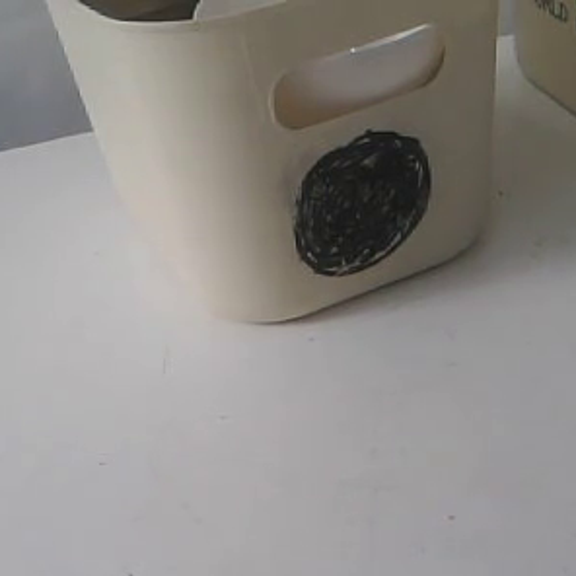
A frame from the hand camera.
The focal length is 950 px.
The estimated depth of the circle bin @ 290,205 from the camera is 41.8 cm.
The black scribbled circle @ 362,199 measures 6.9 cm across.
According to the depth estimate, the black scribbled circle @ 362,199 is 43.0 cm from the camera.
